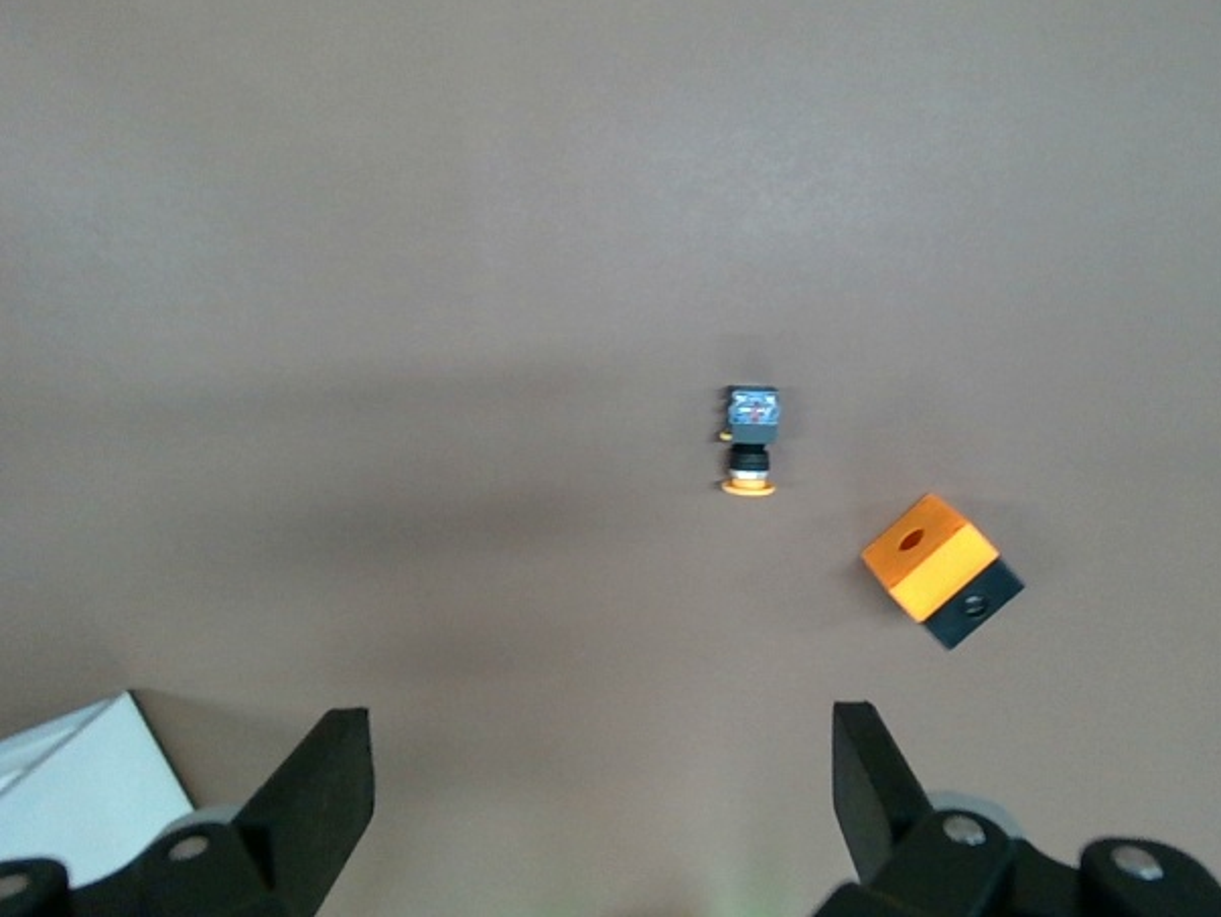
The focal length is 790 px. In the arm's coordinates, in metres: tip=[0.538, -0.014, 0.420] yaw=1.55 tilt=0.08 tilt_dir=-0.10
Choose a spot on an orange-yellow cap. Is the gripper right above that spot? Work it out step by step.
Orange-yellow cap: pixel (749, 485)
Going straight down, the gripper lands at: (636, 404)
Gap right in the image ≈ 0.080 m
Gap up in the image ≈ -0.055 m
Image right, in the arm's axes = (cos(yaw), sin(yaw)) = (cos(1.55), sin(1.55)) = (0.021, 1.000)
Image up, in the arm's axes = (-sin(yaw), cos(yaw)) = (-1.000, 0.021)
Move = gap right · image right + gap up · image up = 0.080 · (0.021, 1.000) + (-0.055) · (-1.000, 0.021) = (0.057, 0.079) m
Target = tip + move = (0.538, -0.014) + (0.057, 0.079) = (0.595, 0.065) m
Length of the move = √(0.057² + 0.079²) = 0.097 m
Lined up (within 0.02 m)? 0.097 ≥ 0.02, so no
